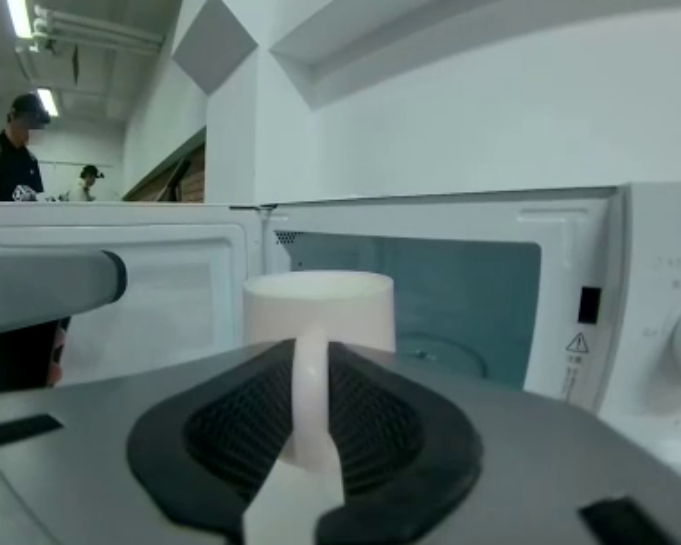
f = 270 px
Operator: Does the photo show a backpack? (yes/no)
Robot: No
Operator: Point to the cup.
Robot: (318, 306)
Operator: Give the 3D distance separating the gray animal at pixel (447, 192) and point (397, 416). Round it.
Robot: No gray animal visible
